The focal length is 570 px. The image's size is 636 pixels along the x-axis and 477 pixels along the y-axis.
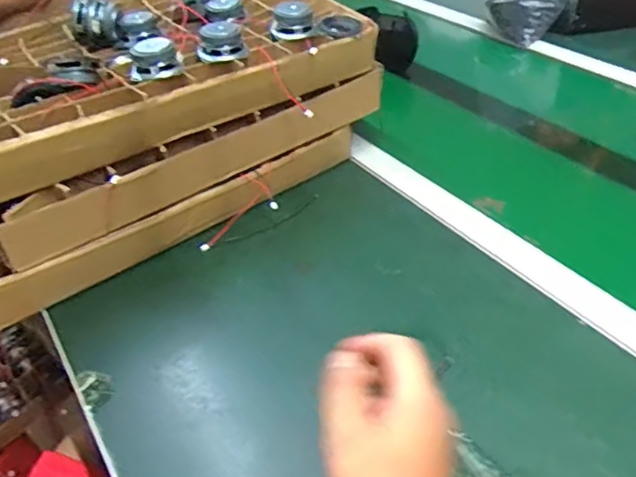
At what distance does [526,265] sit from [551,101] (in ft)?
1.859

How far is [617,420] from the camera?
45.3cm

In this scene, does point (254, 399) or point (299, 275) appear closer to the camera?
point (254, 399)

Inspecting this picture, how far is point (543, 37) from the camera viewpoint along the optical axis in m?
0.948

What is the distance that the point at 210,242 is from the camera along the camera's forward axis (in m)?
0.615

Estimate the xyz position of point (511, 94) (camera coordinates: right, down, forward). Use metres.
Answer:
(0.365, -0.272, 1.074)

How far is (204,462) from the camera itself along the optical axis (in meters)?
0.441

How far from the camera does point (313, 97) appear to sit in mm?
628

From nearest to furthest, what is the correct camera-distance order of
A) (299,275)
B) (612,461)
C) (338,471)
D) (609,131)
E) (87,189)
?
(338,471) → (612,461) → (87,189) → (299,275) → (609,131)

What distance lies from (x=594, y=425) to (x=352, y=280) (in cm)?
23.4

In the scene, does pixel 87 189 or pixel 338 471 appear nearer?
pixel 338 471

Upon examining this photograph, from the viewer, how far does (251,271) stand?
1.940ft

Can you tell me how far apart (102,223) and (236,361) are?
179 millimetres

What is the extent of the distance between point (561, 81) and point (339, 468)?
90.2cm

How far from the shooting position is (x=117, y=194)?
52.5cm

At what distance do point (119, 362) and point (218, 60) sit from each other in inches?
11.88

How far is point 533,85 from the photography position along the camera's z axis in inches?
41.15

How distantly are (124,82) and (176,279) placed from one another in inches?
7.87

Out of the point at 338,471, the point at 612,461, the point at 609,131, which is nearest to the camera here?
the point at 338,471

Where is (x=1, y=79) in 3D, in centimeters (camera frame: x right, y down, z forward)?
(-29.9, -15.0, 52.5)

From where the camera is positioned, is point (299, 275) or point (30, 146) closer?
point (30, 146)

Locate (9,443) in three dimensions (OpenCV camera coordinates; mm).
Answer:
(-387, 257, 729)

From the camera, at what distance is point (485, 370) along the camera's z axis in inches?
19.38
